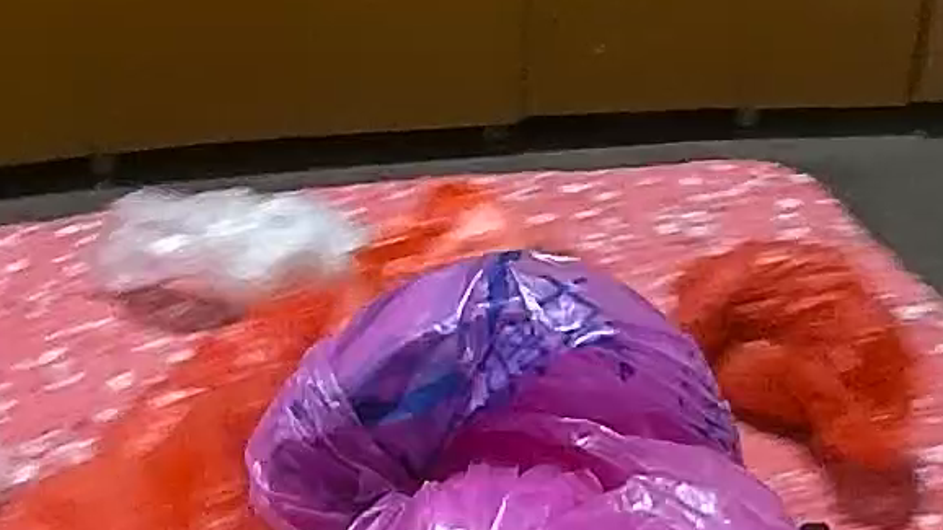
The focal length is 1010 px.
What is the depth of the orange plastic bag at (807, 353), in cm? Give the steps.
True span ≈ 10.6 cm
Endpoints: (738, 246), (902, 501)
Span in the image = sqrt((902 - 738)^2 + (501 - 246)^2) = 303 px
Distance = focal length * true span / span in the image = 1010 * 10.6 / 303 = 35.3 cm
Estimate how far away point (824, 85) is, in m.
1.858
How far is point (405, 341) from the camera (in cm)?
12.3
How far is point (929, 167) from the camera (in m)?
1.834
